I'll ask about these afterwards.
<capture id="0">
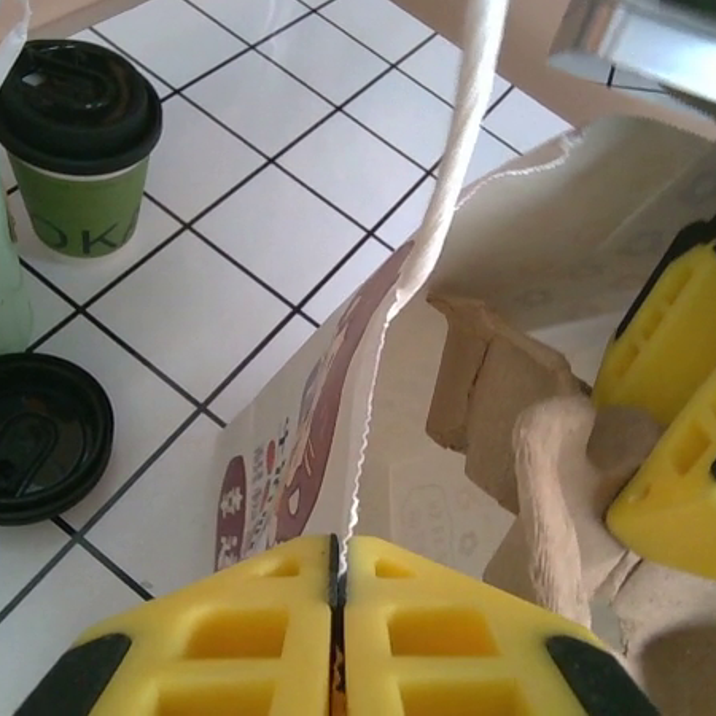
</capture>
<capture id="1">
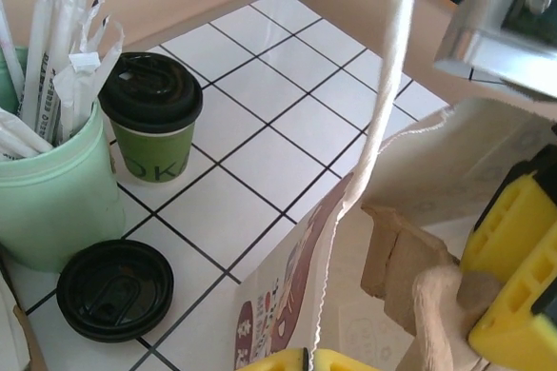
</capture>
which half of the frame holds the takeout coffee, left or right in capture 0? Left.
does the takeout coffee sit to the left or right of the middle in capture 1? Left.
